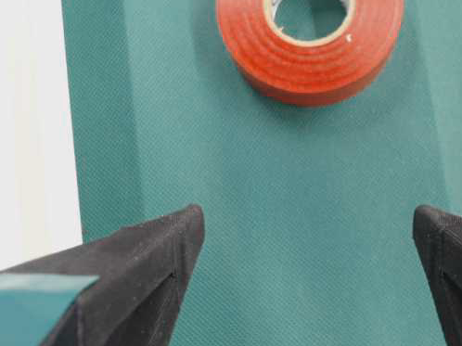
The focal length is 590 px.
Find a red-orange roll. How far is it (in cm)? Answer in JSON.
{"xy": [318, 72], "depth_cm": 22.9}
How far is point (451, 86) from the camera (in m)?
0.245
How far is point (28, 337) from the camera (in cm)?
9.0
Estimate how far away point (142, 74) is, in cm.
25.1
